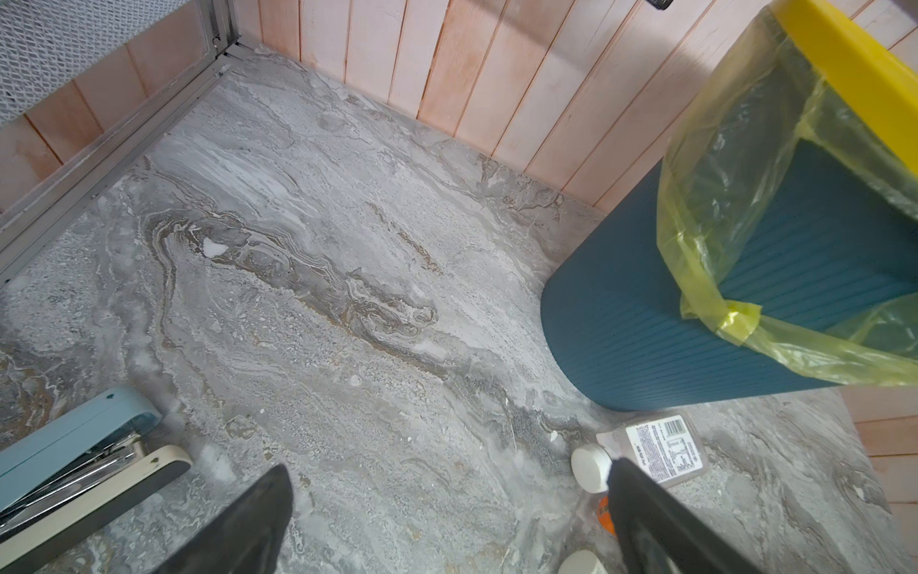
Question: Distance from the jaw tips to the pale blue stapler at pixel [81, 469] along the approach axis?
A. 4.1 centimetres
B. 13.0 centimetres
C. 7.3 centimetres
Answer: C. 7.3 centimetres

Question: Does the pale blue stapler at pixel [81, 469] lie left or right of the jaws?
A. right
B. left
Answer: B. left

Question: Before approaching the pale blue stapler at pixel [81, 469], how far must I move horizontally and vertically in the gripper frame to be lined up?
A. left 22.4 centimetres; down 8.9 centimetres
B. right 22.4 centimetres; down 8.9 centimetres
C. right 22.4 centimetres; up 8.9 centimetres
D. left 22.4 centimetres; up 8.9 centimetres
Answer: A. left 22.4 centimetres; down 8.9 centimetres

